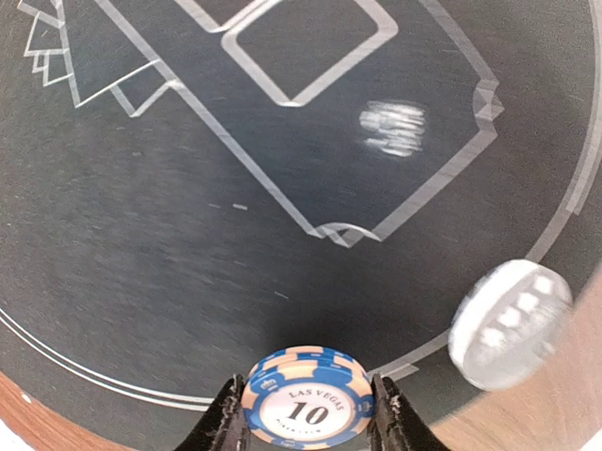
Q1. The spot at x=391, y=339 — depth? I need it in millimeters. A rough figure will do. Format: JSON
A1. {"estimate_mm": 114}

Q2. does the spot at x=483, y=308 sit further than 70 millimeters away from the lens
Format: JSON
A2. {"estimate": true}

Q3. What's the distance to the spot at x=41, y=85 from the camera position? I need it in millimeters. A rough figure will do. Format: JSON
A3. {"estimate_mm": 86}

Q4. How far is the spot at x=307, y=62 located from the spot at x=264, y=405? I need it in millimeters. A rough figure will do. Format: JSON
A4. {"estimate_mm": 104}

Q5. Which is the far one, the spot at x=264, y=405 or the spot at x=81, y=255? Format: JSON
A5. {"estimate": "spot at x=81, y=255"}

